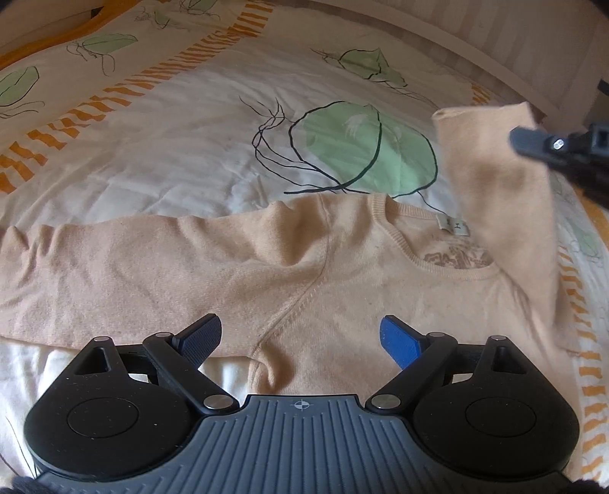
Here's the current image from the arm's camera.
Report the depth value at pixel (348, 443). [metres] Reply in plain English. The estimated depth of pixel (348, 443) from the camera is 0.048 metres.
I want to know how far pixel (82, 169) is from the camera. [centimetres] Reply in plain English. Seen from the camera, pixel (82, 169) lies at a depth of 23.8 centimetres.
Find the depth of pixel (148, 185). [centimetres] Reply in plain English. From the lens, pixel (148, 185) is about 24.7 centimetres away.
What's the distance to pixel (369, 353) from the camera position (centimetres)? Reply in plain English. Along the camera's viewing axis, pixel (369, 353) is 18.9 centimetres out.
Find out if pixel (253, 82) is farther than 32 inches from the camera no
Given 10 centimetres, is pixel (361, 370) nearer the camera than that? no
